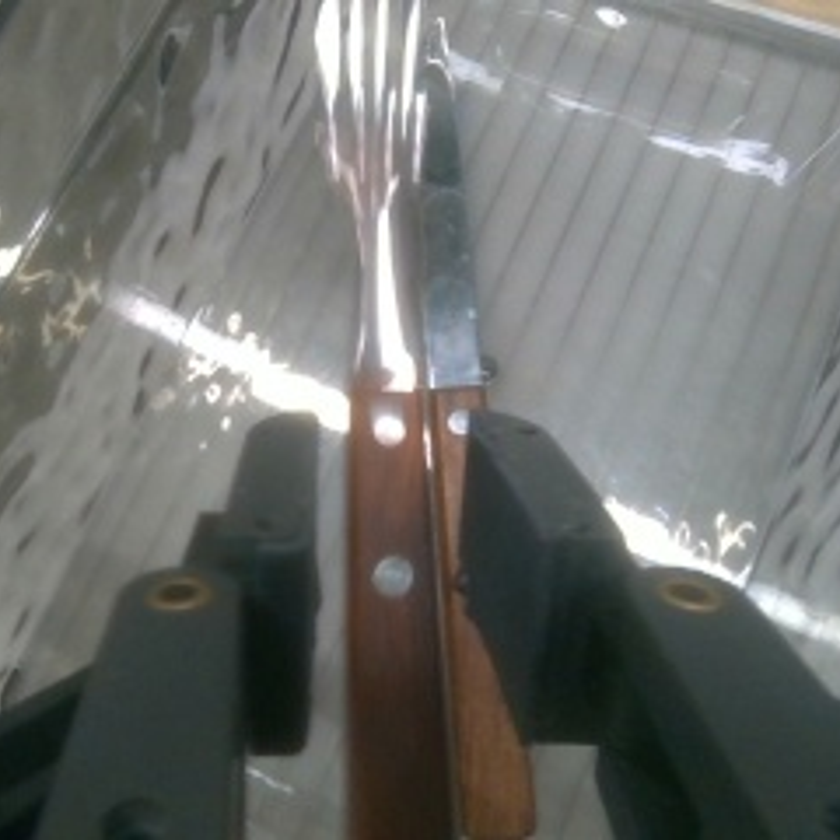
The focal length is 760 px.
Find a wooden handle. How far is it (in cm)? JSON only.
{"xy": [400, 803], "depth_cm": 9.8}
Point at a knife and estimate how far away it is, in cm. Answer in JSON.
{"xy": [491, 768], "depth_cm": 10.1}
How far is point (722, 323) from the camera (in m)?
0.188
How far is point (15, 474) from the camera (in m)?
0.152
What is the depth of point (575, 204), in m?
0.200
